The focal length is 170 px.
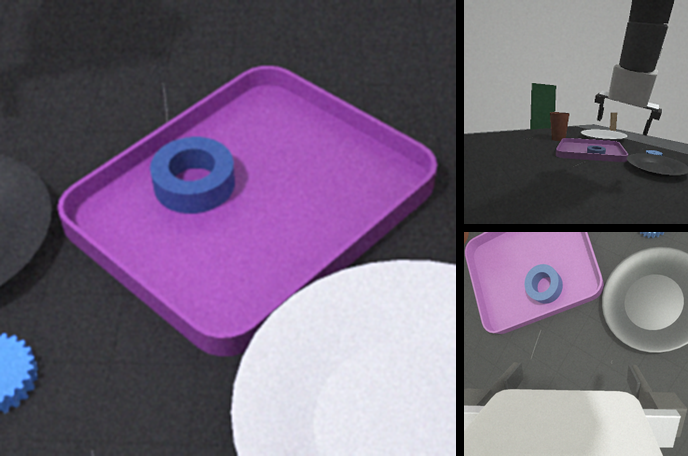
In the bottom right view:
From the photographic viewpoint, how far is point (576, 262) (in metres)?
0.277

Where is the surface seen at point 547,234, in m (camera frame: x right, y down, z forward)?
(-0.048, -0.183, 0.293)

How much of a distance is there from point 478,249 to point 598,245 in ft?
0.728

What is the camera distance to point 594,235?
274 mm

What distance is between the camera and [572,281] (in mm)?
278

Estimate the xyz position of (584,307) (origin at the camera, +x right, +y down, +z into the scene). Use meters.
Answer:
(0.014, -0.057, 0.274)

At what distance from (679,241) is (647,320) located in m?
0.124

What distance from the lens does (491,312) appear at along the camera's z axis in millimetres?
316

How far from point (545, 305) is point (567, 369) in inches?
4.38

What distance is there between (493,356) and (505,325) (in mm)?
60

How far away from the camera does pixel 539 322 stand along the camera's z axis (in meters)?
0.294

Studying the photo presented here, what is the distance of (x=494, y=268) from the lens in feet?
1.043

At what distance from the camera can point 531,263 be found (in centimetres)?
29.9

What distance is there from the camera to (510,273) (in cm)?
30.9

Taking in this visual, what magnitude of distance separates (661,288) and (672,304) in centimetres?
2.8

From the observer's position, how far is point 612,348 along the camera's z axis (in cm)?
25.9

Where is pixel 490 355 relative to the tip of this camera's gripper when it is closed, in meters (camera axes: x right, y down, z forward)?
(-0.150, -0.005, 0.162)

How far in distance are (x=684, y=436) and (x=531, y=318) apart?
0.921 ft

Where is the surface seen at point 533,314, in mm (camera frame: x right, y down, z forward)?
(-70, -49, 294)
